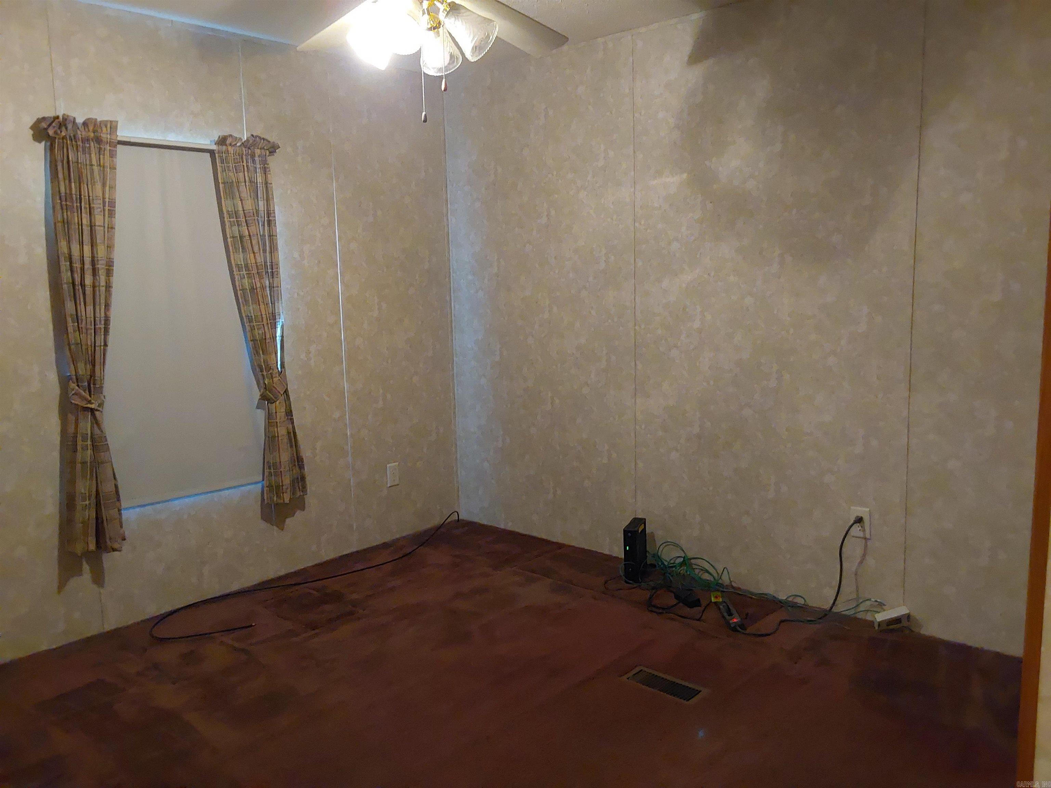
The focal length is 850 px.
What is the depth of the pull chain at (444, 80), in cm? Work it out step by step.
Endpoints: (448, 37), (443, 91)
Real size: about 14.3 cm
Size in pixels = sqrt((448 - 443)^2 + (91 - 37)^2) = 54 px
Distance from the camera = focal length * real size / size in pixels = 850 * 14.3 / 54 = 225.1 cm
